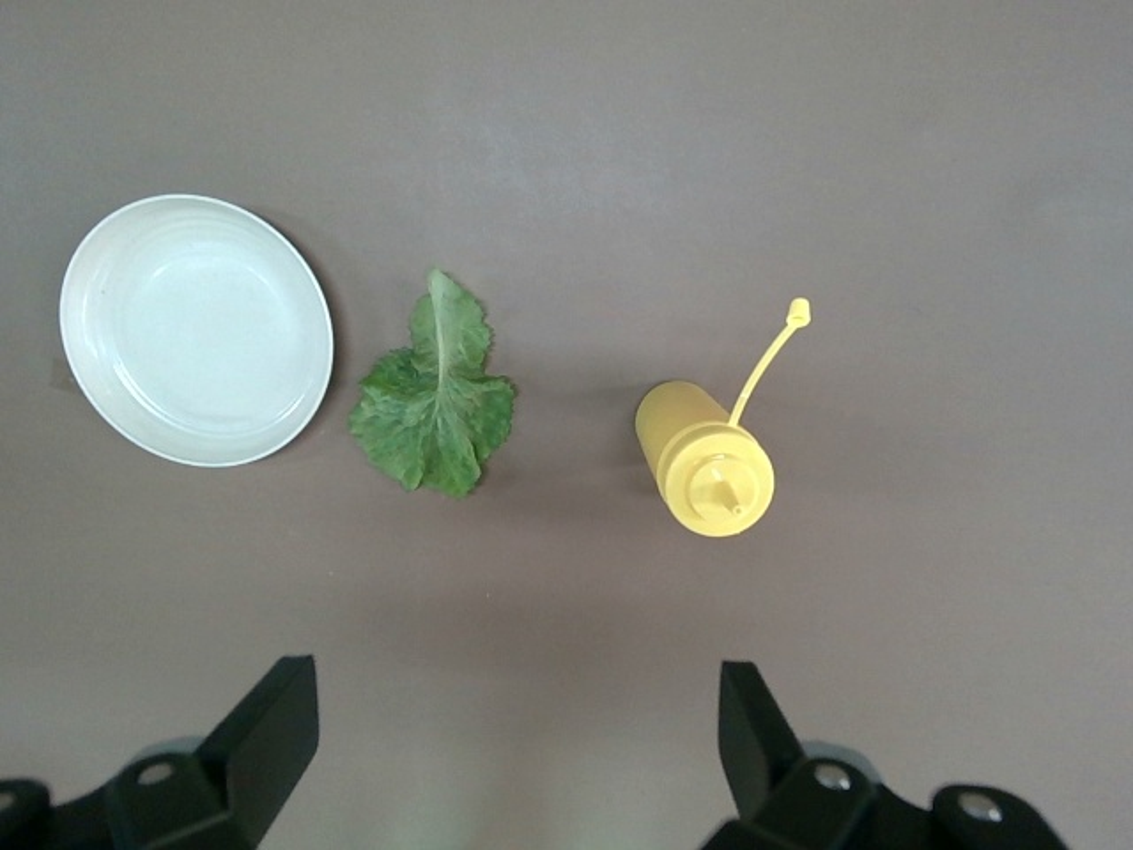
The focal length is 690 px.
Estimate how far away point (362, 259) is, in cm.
50.9
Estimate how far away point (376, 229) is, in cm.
50.4
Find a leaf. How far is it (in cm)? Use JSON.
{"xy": [431, 417], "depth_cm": 51.9}
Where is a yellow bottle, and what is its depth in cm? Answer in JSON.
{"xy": [714, 473], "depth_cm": 37.2}
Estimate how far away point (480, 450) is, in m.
0.537
